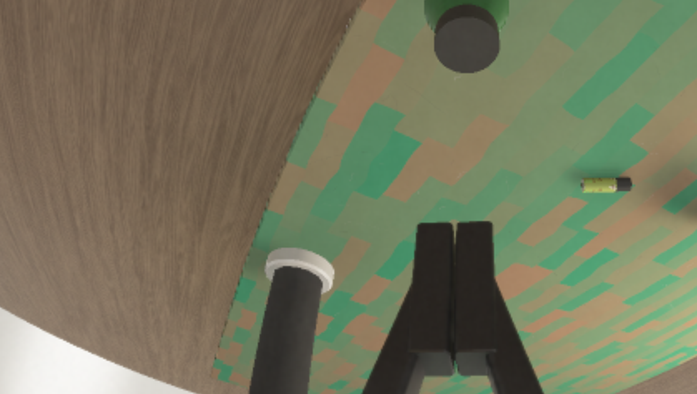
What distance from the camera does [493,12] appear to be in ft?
0.647

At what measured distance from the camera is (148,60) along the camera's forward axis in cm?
117.2

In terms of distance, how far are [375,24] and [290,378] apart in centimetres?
36.4

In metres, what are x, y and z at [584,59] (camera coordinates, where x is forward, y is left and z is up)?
(0.312, -0.178, 0.107)

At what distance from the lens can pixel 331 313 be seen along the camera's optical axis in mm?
715

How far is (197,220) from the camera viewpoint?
171.1 centimetres

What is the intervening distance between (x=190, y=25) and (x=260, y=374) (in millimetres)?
885

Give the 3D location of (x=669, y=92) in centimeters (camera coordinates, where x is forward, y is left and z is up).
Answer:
(31.4, -26.4, 8.7)

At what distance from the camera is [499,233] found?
19.56 inches

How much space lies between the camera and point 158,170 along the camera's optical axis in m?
1.525

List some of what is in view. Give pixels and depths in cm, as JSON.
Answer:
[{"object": "battery", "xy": [606, 185], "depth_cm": 39.5}]

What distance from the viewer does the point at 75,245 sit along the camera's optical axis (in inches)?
84.09

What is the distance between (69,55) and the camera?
1.207 m
